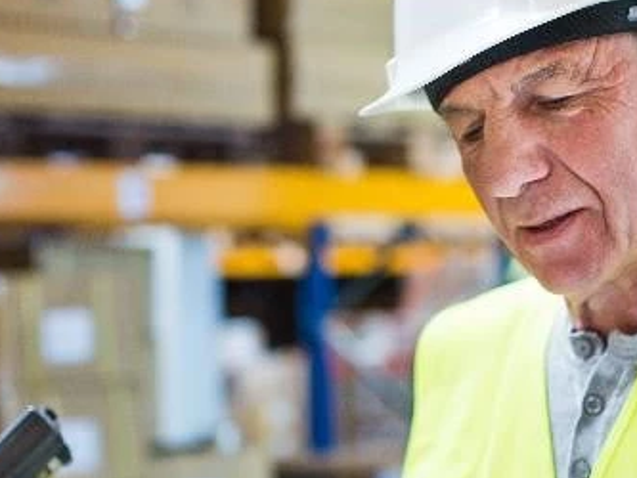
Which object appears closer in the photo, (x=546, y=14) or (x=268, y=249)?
(x=546, y=14)

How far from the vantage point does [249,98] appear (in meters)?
4.98

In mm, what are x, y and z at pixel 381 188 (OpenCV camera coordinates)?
(223, -178, 5345)

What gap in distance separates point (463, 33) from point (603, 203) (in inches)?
10.4

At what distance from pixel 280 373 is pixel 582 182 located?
177 inches

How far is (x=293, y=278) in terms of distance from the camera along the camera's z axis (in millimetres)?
10250

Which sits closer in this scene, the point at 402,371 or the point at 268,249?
the point at 402,371

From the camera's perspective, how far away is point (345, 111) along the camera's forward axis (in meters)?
5.25

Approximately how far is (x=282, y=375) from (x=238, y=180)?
1.50 m

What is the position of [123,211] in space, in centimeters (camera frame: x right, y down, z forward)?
(-58, -8, 461)

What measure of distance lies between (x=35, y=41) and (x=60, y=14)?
0.13 meters

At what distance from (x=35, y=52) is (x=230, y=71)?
70 centimetres

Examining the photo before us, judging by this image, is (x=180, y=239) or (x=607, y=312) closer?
(x=607, y=312)

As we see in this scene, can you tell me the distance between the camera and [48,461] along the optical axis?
1.69 m

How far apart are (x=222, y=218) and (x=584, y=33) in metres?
3.24

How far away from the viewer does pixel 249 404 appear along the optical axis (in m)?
5.88

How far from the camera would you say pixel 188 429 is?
4998 mm

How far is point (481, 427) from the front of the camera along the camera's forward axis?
76.2 inches

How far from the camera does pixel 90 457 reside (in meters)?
4.63

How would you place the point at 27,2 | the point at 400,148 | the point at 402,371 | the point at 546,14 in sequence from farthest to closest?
the point at 402,371 > the point at 400,148 > the point at 27,2 > the point at 546,14

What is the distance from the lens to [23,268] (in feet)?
15.3

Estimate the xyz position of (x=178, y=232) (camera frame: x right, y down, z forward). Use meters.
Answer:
(-0.50, -0.02, 5.51)

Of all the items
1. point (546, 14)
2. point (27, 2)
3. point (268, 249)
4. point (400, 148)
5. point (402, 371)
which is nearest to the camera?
point (546, 14)
